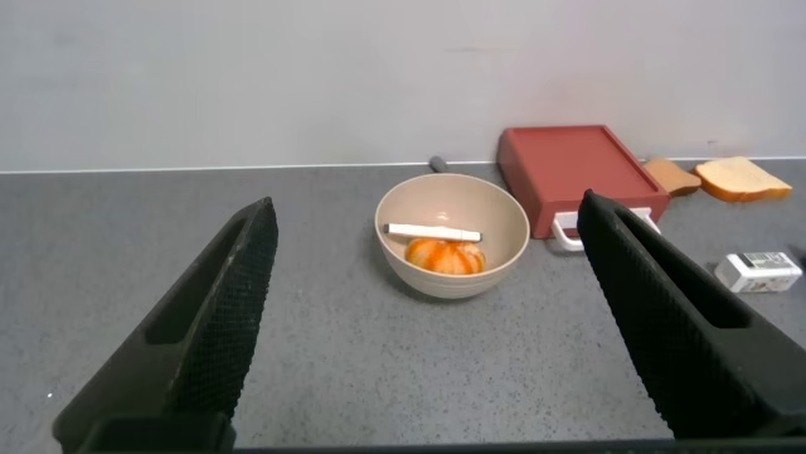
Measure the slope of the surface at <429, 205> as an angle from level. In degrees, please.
68 degrees.
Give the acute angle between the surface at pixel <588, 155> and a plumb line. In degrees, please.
90 degrees.
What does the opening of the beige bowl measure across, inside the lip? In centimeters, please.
18.8 cm.
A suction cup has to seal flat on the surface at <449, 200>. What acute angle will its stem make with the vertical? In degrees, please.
69 degrees.
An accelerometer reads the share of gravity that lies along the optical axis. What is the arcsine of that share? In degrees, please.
43 degrees.
